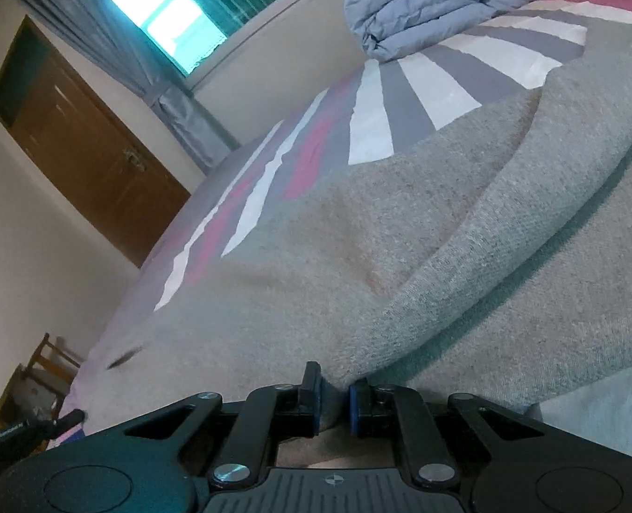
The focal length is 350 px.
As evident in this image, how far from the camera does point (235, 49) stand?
1438 millimetres

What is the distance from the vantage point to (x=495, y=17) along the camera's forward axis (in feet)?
1.72

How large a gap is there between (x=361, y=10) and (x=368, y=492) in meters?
0.83

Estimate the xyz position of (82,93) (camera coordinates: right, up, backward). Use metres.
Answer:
(-1.345, 0.973, -1.497)

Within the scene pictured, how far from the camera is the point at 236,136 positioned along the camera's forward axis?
168.9 centimetres

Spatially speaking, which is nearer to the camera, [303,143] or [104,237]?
[303,143]

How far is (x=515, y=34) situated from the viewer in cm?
35.9

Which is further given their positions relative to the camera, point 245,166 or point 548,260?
point 245,166

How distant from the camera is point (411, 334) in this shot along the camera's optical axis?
0.352 ft

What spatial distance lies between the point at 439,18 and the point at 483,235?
729 mm

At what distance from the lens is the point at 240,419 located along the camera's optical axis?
0.07 metres

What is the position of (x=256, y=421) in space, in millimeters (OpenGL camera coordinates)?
(-14, -38, -73)

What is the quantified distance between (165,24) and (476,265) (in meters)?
1.98

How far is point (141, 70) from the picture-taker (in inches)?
53.05

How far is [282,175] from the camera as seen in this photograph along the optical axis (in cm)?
50.8

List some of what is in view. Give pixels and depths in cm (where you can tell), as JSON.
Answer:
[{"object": "pants", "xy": [428, 245]}, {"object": "wooden door", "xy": [87, 143], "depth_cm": 167.4}]

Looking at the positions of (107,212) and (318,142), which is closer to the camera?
(318,142)

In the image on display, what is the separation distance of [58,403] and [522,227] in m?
2.09
